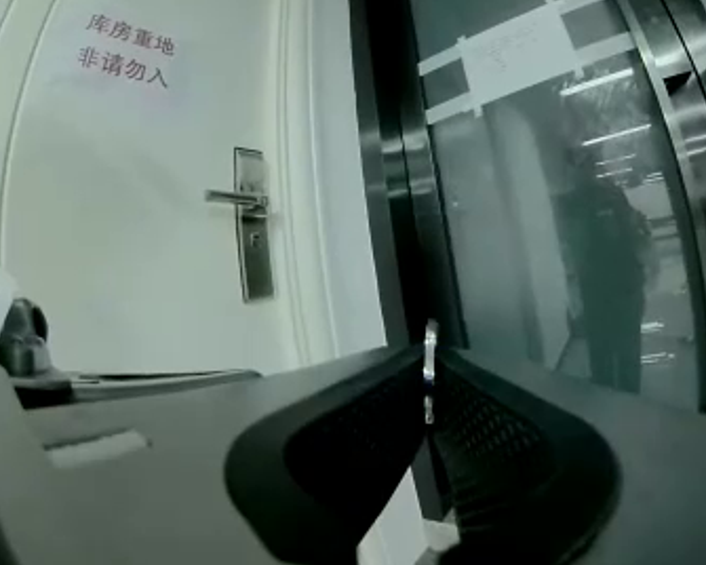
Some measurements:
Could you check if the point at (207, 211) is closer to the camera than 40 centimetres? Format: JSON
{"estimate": false}
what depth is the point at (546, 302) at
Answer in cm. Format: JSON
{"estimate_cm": 72.2}
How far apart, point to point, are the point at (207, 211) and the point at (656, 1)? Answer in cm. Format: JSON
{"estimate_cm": 116.1}
